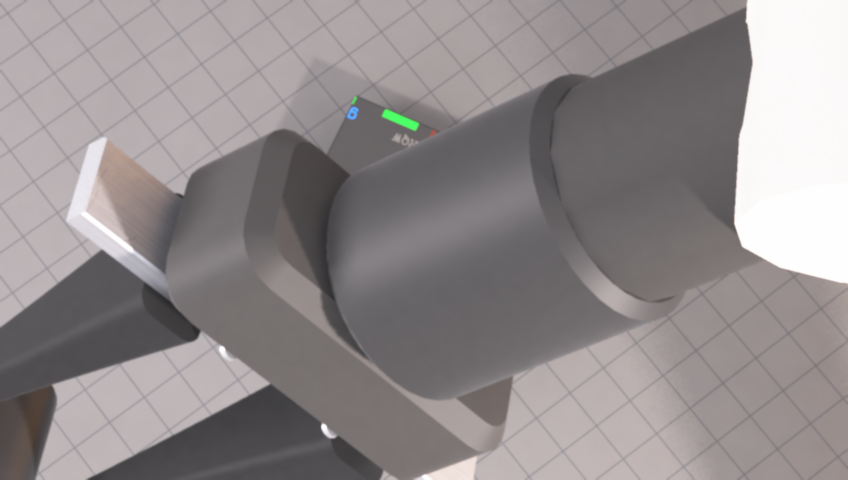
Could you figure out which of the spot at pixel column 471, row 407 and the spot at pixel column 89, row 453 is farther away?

the spot at pixel column 89, row 453

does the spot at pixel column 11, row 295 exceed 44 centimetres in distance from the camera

yes

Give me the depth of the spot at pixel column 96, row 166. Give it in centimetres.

58.4 centimetres

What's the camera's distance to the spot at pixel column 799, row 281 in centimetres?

107.5 centimetres

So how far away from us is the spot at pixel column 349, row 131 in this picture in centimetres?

106.8 centimetres

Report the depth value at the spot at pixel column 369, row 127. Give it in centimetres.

106.8 centimetres

